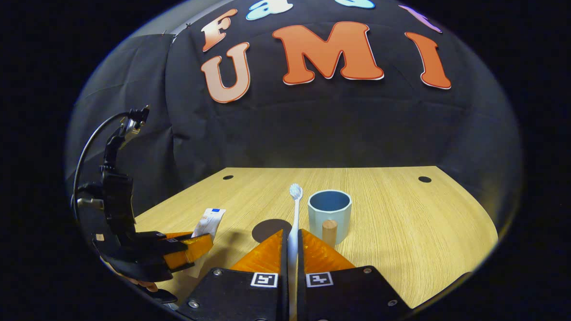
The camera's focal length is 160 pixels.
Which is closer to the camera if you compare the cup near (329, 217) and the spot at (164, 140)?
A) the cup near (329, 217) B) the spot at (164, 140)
A) the cup near (329, 217)
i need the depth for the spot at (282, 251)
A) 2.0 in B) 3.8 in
B) 3.8 in
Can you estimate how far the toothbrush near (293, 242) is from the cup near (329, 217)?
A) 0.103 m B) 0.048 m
A) 0.103 m
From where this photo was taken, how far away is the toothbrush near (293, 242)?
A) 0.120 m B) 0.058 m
A) 0.120 m
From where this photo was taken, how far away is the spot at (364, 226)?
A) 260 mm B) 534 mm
A) 260 mm
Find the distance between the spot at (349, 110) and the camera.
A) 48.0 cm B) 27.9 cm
A) 48.0 cm
